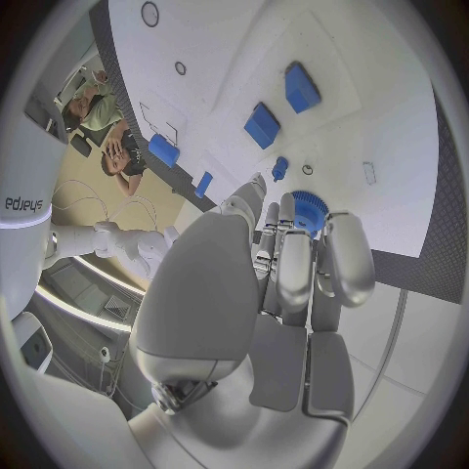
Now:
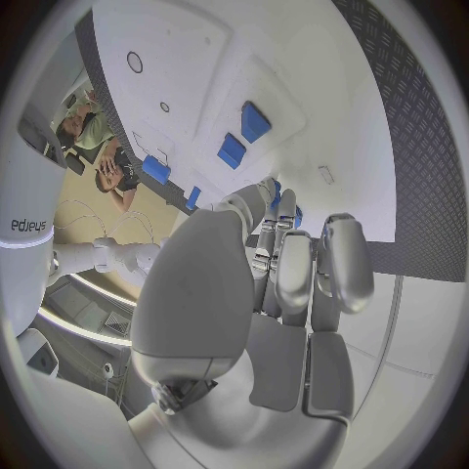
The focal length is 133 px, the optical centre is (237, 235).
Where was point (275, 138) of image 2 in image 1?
[322, 115]
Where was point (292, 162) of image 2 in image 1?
[333, 152]
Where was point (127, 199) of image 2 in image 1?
[133, 184]
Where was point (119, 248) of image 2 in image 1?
[121, 234]
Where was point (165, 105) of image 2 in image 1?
[181, 65]
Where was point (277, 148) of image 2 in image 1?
[320, 130]
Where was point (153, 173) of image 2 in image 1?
[161, 154]
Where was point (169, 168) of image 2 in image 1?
[178, 150]
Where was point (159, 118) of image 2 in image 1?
[172, 84]
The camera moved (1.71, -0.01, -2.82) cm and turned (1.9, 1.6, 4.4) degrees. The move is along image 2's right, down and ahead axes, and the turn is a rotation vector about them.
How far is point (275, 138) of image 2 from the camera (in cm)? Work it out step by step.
In image 1: (322, 115)
Lens distortion: too large to triangulate
Estimated depth ≈ 9.2 cm
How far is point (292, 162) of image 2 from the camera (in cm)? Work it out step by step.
In image 1: (333, 152)
Lens distortion: too large to triangulate
Estimated depth ≈ 11.3 cm
